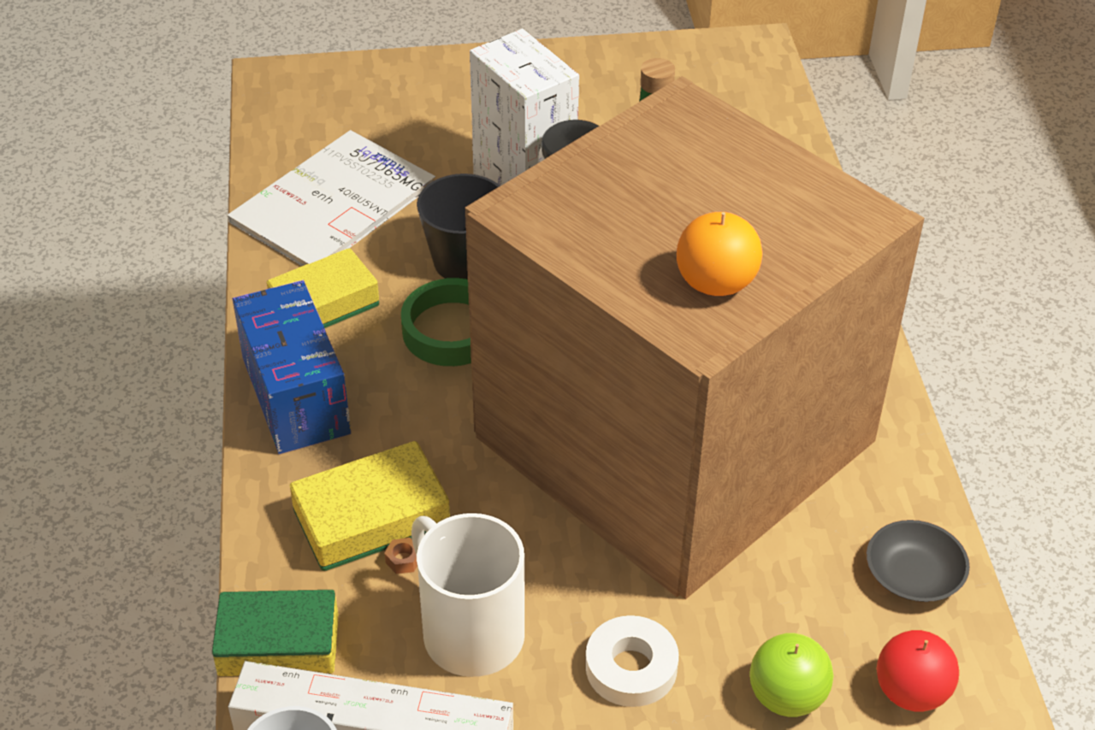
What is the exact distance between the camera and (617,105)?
5.912 ft

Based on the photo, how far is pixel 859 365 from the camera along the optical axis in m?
1.344

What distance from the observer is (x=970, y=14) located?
302.4cm

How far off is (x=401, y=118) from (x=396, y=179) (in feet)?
0.375

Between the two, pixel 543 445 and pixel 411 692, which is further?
pixel 543 445

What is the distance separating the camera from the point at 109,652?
7.033 feet

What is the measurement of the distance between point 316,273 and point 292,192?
0.152m

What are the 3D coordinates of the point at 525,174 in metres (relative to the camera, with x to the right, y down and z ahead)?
(-0.017, -0.150, 1.313)

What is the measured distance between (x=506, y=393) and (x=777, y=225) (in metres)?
0.271

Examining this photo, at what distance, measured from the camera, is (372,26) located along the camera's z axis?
3122 mm

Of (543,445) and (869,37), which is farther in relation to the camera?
(869,37)

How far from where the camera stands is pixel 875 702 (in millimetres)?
1278

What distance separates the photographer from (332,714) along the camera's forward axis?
4.005ft

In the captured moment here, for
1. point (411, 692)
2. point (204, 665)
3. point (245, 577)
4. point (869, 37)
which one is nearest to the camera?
point (411, 692)

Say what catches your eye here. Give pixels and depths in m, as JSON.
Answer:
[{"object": "box", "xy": [292, 367], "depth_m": 1.416}]

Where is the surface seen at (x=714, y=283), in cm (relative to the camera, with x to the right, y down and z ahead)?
(11.9, -5.8, 118.7)

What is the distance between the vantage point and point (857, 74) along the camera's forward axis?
9.925ft

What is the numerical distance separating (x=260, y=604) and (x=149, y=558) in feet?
3.293
